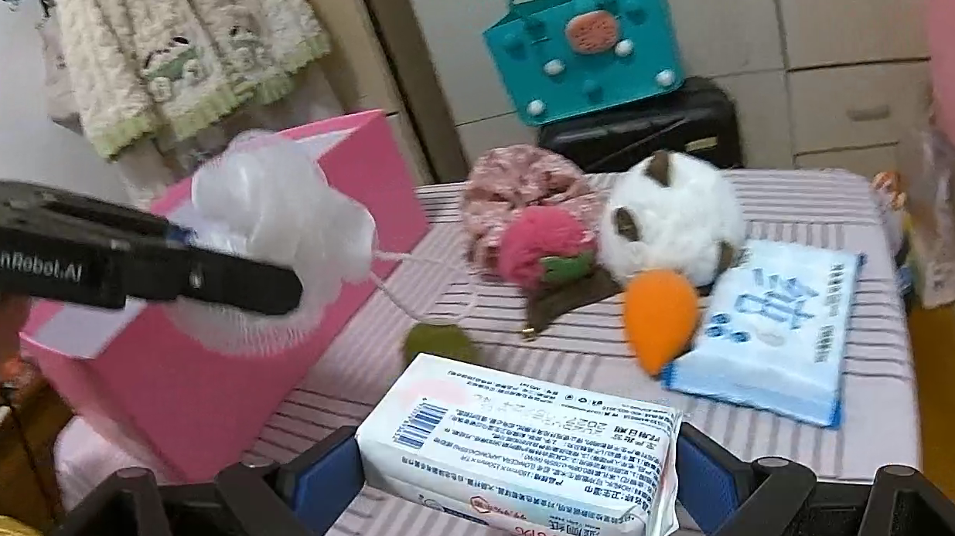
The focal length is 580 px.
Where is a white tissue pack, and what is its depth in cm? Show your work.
Position in the image: (522, 456)
Endpoints: (360, 424), (677, 494)
Apparent size = √((677 − 360)² + (494 − 424)²) = 325 px
Actual size ≈ 7.6 cm
Distance = focal length × actual size / apparent size = 580 × 7.6 / 325 = 13.6 cm
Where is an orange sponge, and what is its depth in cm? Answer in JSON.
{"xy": [657, 323], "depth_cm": 26.8}
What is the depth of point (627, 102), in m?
0.922
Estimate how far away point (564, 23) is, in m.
0.851
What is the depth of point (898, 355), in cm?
23.7
